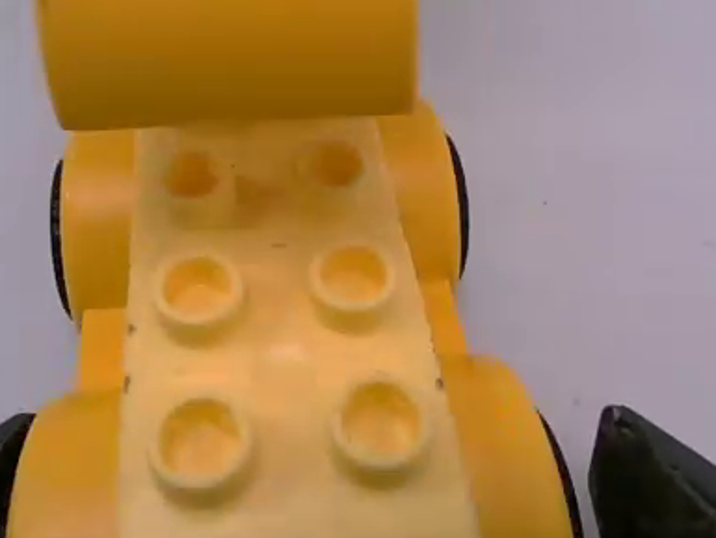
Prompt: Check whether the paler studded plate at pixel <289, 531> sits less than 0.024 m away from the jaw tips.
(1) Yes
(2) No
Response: (2) No

